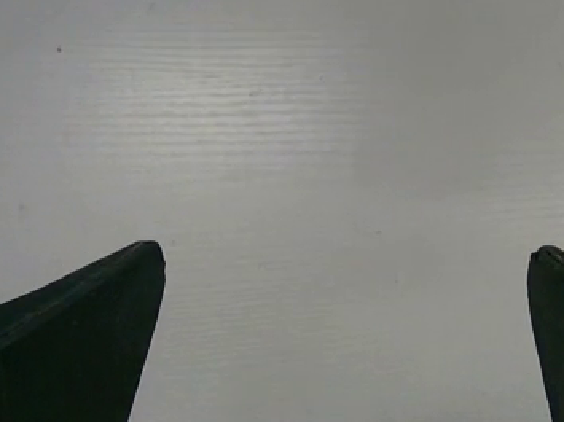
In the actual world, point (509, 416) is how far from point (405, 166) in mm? 136 mm
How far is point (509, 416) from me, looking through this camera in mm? 302 mm
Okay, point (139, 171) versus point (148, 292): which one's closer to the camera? Point (148, 292)
